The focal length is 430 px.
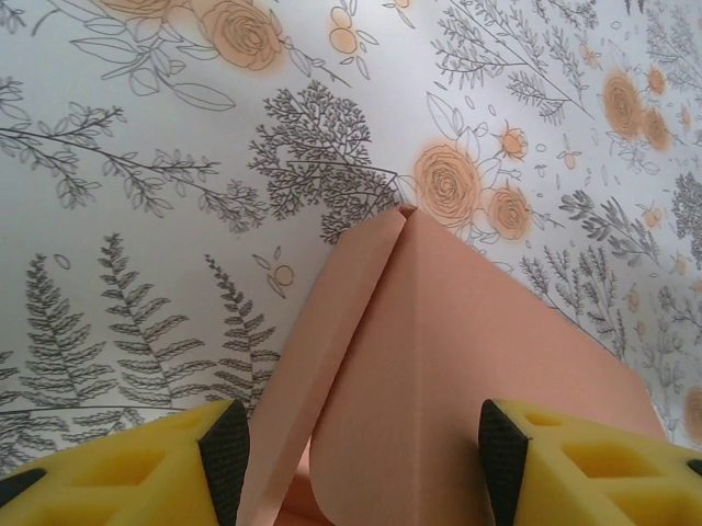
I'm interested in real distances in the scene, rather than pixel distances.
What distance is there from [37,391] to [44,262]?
0.119 feet

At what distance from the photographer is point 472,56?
216mm

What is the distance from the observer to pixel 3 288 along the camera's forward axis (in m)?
0.116

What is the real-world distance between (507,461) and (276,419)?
0.067 meters

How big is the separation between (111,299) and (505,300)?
12.3 centimetres

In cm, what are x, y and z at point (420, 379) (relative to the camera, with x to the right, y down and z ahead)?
(1.5, 2.6, 9.5)

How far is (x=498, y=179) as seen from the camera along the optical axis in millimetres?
217

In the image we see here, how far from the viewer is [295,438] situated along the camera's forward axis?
0.110 meters

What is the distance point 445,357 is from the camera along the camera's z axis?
105mm

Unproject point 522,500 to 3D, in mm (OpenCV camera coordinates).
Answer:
(28, 40, 71)

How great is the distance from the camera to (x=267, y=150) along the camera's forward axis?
0.158m

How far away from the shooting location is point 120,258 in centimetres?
13.1

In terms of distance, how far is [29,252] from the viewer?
120 millimetres

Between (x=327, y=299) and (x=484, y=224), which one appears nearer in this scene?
(x=327, y=299)

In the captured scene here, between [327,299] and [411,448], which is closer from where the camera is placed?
[411,448]

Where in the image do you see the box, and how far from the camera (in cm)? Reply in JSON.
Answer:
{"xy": [439, 362], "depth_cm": 10.2}

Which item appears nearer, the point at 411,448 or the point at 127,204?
the point at 411,448

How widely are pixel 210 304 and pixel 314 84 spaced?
95mm
